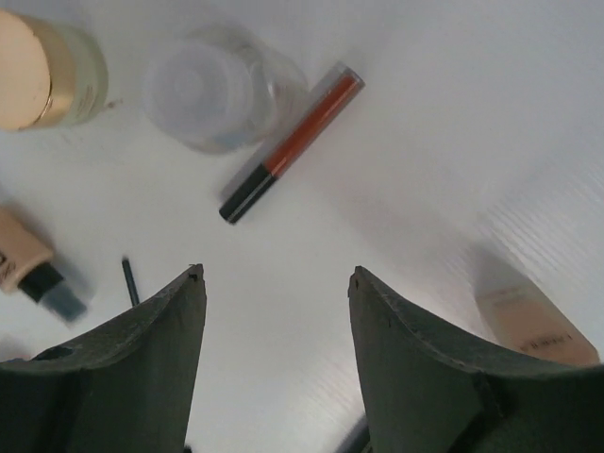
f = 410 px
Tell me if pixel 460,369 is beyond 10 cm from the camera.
Nope.
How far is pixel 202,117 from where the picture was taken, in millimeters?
122
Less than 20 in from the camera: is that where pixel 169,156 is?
Yep.
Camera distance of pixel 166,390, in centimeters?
9.4
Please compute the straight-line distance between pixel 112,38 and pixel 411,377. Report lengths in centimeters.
23.0
